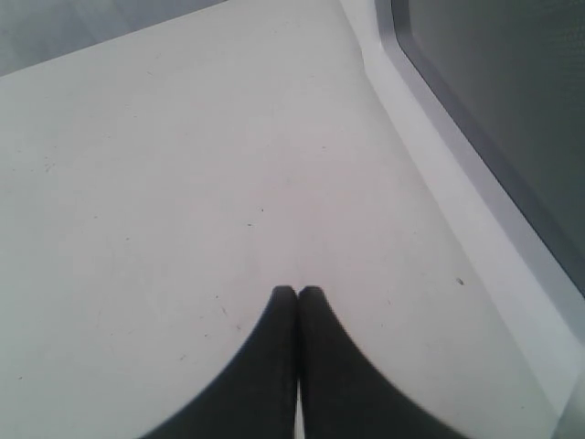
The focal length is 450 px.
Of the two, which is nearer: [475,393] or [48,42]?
[475,393]

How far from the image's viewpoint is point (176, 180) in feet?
1.324

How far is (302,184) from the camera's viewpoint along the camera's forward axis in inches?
14.29

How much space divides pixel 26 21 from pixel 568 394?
774 millimetres

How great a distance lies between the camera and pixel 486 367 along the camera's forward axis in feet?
0.746

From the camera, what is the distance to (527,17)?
0.634 ft

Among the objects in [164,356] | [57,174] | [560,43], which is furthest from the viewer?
[57,174]

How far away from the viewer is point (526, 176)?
212 millimetres

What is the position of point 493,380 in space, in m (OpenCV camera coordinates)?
(0.099, 0.088, 0.222)

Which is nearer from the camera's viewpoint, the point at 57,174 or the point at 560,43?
the point at 560,43

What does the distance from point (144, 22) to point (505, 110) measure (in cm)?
60.6

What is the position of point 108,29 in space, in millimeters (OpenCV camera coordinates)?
(-274, -255, 683)

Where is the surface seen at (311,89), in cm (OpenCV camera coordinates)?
(2.1, -11.1, 45.3)

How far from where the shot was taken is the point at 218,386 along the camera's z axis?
0.239ft

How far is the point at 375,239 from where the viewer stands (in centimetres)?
30.6

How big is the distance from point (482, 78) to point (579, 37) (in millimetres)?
71

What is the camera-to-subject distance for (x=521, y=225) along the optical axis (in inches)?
8.38

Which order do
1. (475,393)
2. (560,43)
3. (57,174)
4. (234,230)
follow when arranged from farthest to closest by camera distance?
(57,174)
(234,230)
(475,393)
(560,43)

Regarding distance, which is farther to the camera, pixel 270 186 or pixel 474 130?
pixel 270 186

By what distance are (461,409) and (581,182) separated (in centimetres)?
11.8

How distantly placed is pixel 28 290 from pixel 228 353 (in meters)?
0.187

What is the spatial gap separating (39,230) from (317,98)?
0.922 feet

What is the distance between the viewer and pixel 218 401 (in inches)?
2.68
